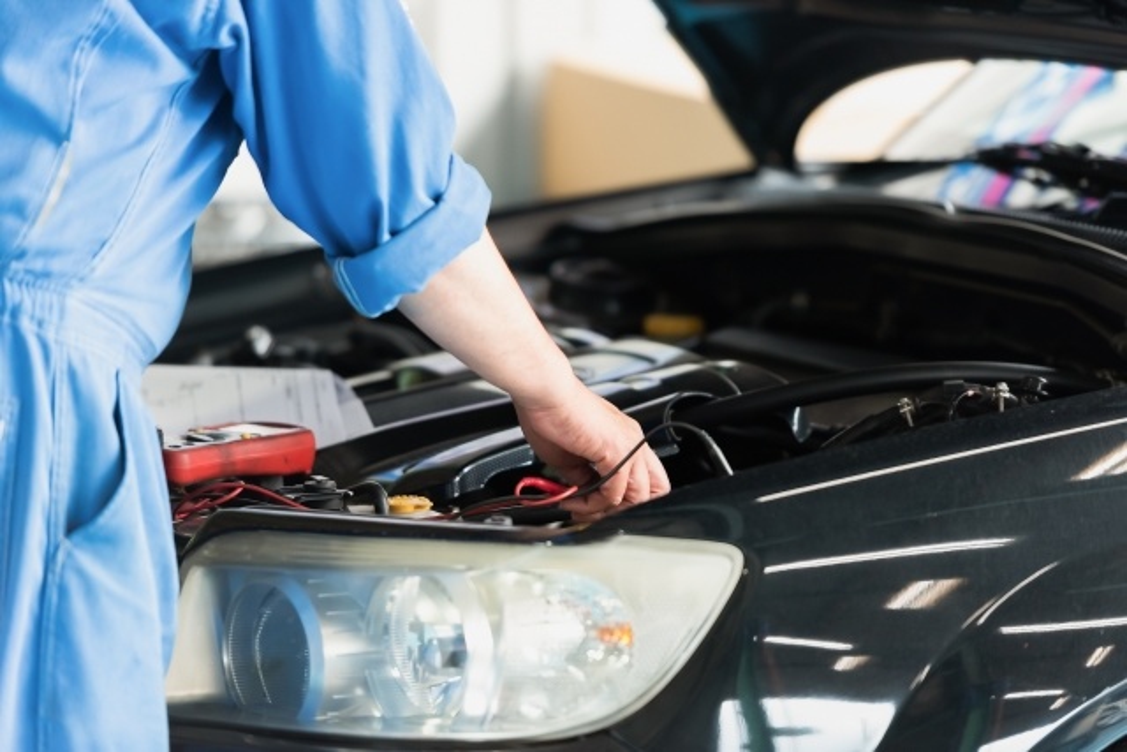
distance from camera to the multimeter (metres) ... 2.37
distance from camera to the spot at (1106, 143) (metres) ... 3.11
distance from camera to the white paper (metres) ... 2.72
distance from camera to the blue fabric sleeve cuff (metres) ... 2.04
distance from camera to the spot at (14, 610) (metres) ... 2.00
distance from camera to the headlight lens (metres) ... 2.09
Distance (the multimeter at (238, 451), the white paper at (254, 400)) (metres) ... 0.36
